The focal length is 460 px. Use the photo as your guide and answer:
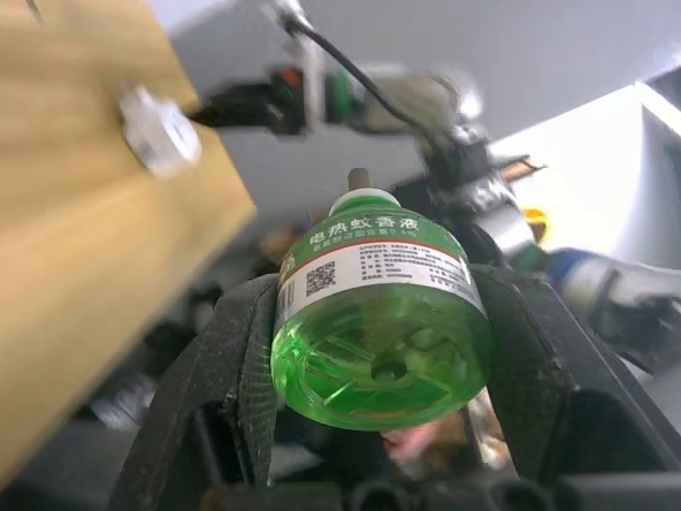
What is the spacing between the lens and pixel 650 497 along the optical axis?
0.171ft

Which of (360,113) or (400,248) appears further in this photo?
(360,113)

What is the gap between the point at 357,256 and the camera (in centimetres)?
8.1

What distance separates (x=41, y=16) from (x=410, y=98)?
29.4 centimetres

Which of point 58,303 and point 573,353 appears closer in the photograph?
point 573,353

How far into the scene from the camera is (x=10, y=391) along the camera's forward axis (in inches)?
8.56

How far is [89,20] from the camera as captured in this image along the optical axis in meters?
0.40

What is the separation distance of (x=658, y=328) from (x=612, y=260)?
2.74 inches

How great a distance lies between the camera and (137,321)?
12.57 inches

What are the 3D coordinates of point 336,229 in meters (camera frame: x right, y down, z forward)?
(-0.001, -0.005, 0.089)

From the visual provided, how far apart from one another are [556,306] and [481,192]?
0.35 metres

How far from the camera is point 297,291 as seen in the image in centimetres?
8.2

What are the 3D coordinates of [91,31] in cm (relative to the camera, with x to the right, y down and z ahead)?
(-21.8, -19.6, 39.6)

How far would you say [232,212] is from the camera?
0.53 meters

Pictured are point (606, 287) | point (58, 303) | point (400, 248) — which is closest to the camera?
point (400, 248)

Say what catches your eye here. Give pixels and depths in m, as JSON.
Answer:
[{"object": "green liquid bottle", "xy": [377, 330], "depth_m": 0.081}]

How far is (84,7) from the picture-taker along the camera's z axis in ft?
1.32
